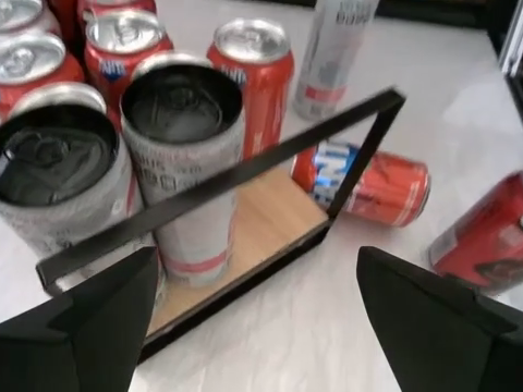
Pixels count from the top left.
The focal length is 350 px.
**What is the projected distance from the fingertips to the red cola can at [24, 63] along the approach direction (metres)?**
0.141 metres

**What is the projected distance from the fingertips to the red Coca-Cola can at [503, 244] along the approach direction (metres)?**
0.123 metres

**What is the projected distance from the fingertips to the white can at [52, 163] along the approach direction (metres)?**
0.032 metres

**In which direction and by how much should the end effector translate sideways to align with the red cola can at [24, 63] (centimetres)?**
13.6 centimetres left

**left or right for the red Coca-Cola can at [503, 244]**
Right

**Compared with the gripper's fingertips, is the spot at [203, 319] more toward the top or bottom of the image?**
Bottom

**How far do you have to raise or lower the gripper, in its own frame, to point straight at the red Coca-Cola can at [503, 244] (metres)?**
0.058 metres down

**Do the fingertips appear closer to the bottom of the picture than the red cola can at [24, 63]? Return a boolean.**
True

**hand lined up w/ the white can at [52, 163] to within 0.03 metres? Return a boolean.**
False

